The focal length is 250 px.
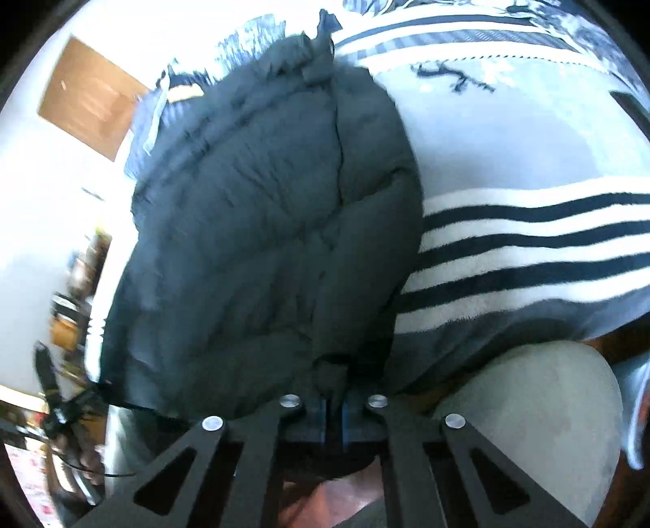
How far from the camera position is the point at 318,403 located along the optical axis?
3.29 inches

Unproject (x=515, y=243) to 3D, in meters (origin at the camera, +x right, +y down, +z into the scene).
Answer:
(0.105, -0.024, 0.111)

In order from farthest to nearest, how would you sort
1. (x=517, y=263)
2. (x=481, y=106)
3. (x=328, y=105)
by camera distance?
1. (x=328, y=105)
2. (x=481, y=106)
3. (x=517, y=263)

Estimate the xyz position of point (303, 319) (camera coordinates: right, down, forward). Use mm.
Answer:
(-16, 21, 155)

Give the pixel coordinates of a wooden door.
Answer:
(89, 106)

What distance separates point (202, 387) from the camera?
158 millimetres

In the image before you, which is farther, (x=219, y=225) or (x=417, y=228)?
(x=219, y=225)

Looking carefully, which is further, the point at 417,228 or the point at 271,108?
the point at 271,108

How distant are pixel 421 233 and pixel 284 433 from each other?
11.9 centimetres

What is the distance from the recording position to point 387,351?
127 mm

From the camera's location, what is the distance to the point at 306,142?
179mm

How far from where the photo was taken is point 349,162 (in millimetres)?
157

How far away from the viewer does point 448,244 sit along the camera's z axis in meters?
0.129

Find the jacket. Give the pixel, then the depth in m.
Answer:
(260,228), 0.177 m

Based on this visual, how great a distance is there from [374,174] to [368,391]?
0.409 ft

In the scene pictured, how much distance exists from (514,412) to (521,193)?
0.127 m

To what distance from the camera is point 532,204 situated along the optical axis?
0.110 metres

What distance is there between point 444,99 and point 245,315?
246mm

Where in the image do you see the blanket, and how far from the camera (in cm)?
[520, 171], 11.7 cm

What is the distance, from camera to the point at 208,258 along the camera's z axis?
18.8cm
